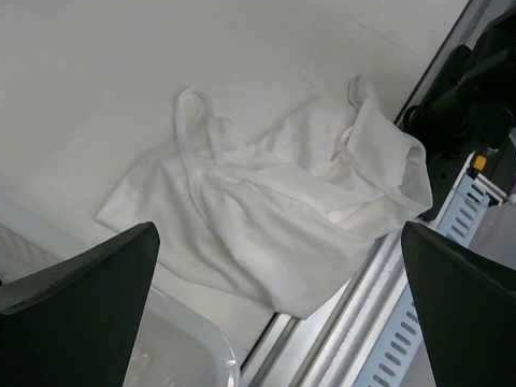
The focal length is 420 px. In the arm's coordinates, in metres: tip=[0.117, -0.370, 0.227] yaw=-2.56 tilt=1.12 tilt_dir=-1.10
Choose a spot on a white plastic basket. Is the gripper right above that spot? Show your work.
White plastic basket: at (184, 372)
Going straight down, the gripper lands at: (220, 259)
Gap right in the picture ≈ -0.027 m
Gap up in the picture ≈ -0.079 m
Picture right, in the arm's axes = (cos(yaw), sin(yaw)) = (cos(-2.56), sin(-2.56)) = (-0.836, -0.549)
Picture up, in the arm's axes = (-sin(yaw), cos(yaw)) = (0.549, -0.836)
Move = gap right · picture right + gap up · picture up = -0.027 · (-0.836, -0.549) + (-0.079) · (0.549, -0.836) = (-0.021, 0.081) m
Goal = tip + move = (0.117, -0.370) + (-0.021, 0.081) = (0.096, -0.289) m
Distance to move = √((-0.021)² + 0.081²) = 0.084 m
Lined up (within 0.02 m)? 0.084 ≥ 0.02, so no
